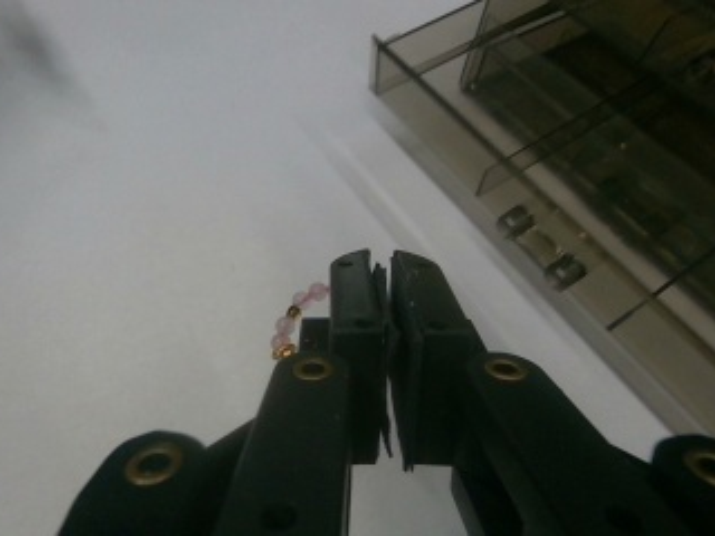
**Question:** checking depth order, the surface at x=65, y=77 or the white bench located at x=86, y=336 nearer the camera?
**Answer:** the white bench located at x=86, y=336

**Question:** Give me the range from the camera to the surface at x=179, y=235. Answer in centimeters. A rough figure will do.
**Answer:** It's roughly 22 centimeters from the lens.

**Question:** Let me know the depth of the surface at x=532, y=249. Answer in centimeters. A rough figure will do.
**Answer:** That's 18 centimeters.

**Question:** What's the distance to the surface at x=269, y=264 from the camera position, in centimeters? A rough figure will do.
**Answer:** The camera is 22 centimeters from the surface at x=269, y=264.

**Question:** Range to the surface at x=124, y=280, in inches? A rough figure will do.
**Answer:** Looks like 8 inches.

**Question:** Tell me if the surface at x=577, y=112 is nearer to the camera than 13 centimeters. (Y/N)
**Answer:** N

